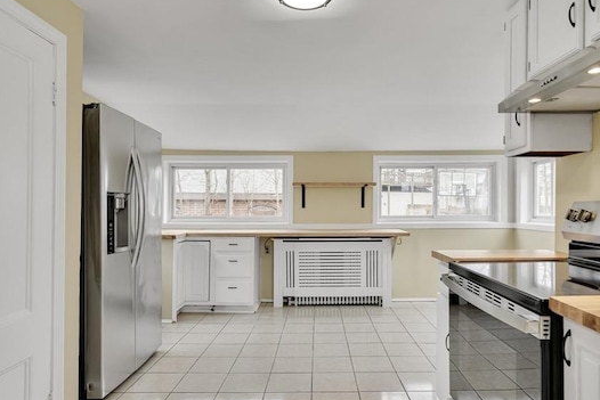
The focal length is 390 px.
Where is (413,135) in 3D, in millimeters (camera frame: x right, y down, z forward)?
(1385, -787, 4781)

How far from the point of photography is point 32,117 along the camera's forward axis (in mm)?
1758

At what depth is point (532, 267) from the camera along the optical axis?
1.77 meters

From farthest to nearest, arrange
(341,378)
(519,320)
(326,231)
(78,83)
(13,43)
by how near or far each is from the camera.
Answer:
1. (326,231)
2. (341,378)
3. (78,83)
4. (13,43)
5. (519,320)

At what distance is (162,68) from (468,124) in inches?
131

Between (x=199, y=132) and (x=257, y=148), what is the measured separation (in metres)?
0.77

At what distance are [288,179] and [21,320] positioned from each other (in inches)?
149

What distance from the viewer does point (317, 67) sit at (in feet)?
9.76

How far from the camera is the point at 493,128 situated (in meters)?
4.57

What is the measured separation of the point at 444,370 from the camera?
7.06ft

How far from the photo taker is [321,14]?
2194mm

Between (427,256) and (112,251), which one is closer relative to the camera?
(112,251)

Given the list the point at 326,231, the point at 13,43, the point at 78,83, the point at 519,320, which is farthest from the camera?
the point at 326,231

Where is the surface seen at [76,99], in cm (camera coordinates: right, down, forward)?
(-117, -53, 211)

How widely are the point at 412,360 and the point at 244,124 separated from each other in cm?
306

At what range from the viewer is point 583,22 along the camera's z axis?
5.28 feet

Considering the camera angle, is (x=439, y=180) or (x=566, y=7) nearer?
(x=566, y=7)

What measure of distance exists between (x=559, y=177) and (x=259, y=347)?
8.62ft

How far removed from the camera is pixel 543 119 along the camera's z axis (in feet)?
6.93

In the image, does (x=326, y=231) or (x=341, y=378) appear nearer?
(x=341, y=378)

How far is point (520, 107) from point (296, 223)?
354 cm

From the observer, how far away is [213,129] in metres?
4.70

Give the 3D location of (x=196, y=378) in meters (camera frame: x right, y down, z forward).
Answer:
(-0.73, 1.27, 2.74)
